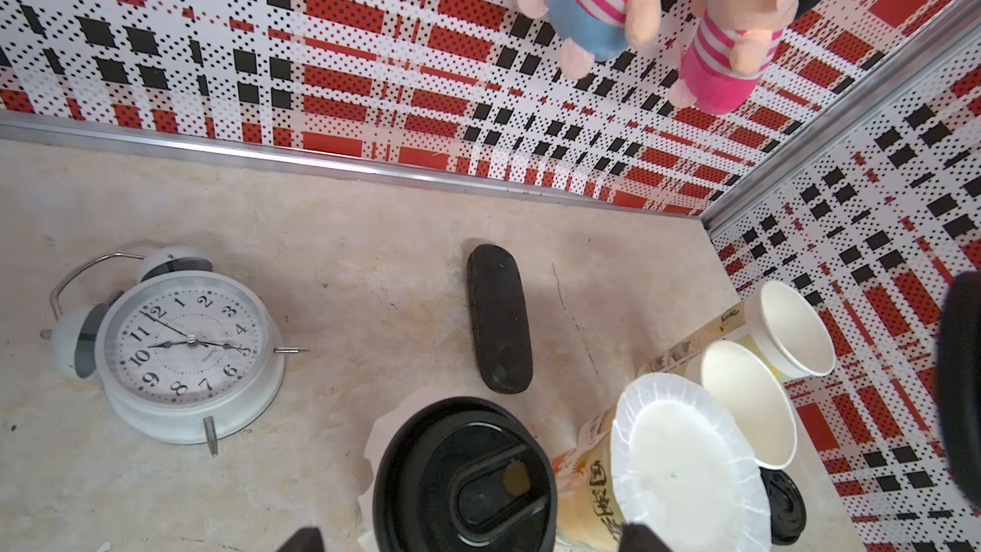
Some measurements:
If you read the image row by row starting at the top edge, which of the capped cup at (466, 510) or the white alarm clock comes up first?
The white alarm clock.
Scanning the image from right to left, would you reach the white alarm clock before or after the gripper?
After.
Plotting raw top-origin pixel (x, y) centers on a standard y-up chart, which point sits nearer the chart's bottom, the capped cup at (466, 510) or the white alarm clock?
The white alarm clock.
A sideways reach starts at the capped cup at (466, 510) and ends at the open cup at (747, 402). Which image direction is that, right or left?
Right.
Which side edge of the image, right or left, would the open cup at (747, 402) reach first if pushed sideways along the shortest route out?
Right.
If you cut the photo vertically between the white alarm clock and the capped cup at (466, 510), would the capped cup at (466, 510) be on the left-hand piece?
No.
